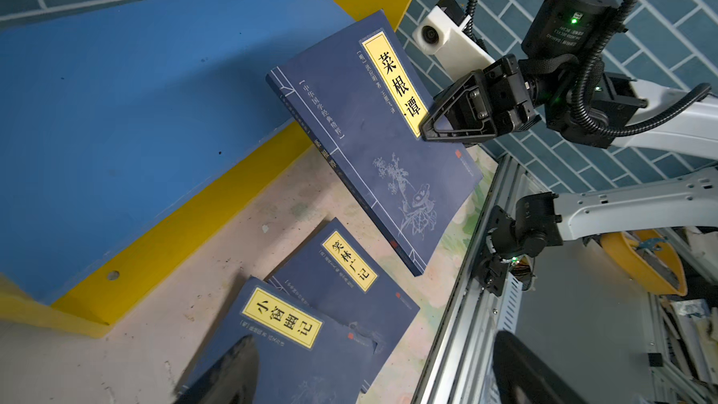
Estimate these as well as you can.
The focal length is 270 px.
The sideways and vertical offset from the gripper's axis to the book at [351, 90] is 1.6 centimeters to the left and 5.6 centimeters up.
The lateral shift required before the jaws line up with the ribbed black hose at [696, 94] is 31.9 centimeters to the right.
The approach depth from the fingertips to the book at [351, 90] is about 16.9 centimeters.
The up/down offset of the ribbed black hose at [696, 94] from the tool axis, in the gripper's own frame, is 4.6 centimeters up.
